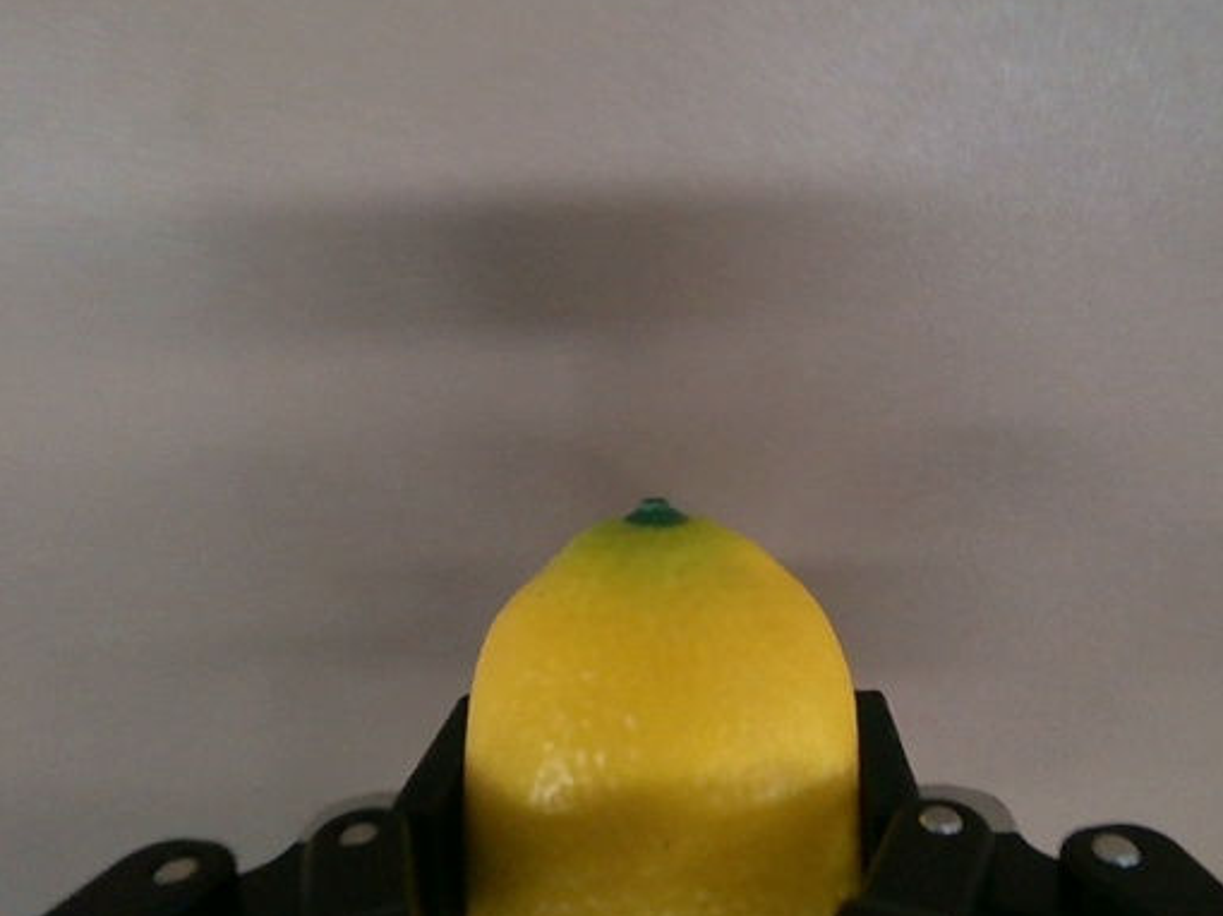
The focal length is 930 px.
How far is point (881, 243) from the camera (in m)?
0.182
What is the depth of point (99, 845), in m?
0.230
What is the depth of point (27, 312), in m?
0.196
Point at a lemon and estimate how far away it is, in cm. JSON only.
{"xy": [665, 746], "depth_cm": 11.6}
